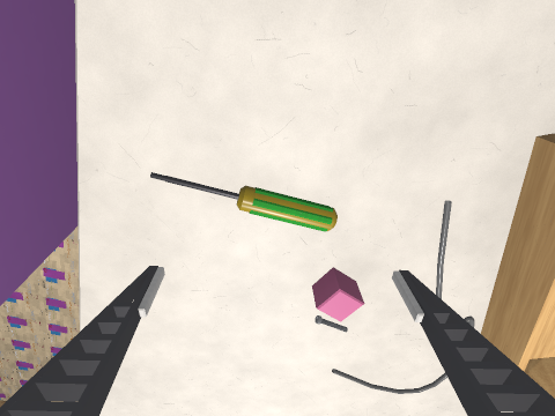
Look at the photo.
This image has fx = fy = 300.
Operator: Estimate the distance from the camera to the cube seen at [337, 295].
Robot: 9.3 inches
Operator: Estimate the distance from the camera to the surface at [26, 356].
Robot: 52.2 inches
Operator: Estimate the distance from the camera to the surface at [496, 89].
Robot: 7.5 inches
